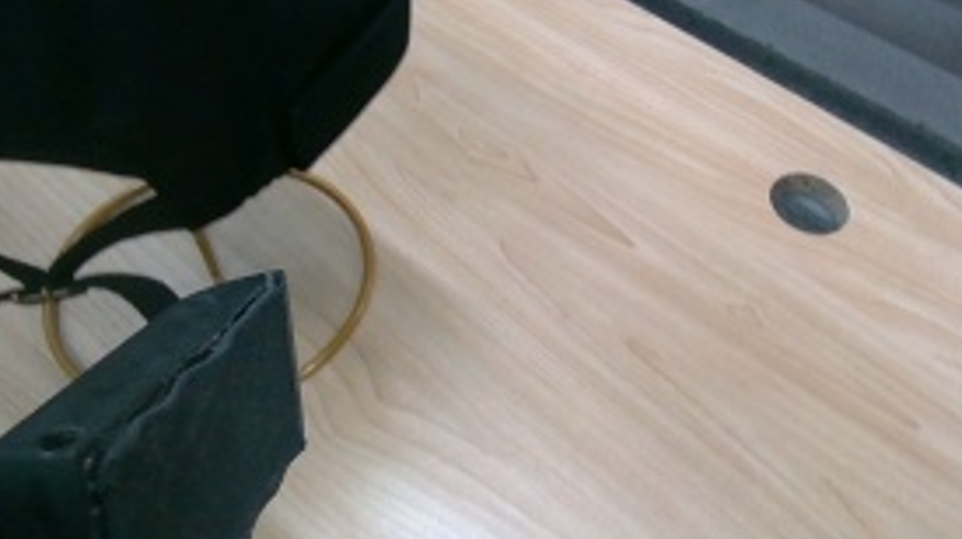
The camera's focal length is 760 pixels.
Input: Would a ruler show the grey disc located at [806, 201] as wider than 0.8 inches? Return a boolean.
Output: True
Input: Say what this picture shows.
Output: A pair of dark gripper-like parts is over a gold-coloured ring on a light wood-grain surface, with a round dark grey spot further off.
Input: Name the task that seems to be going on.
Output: Possibly picking up or placing a gold-coloured ring
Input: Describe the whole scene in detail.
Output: A light wood-grain surface fills most of the view, with a round dark grey object or recess towards the upper right and a dark grey edge across the top right corner. On the left, two dark gripper-like parts reach in over a thin gold-coloured ring, with a black strap-like piece near the ring.
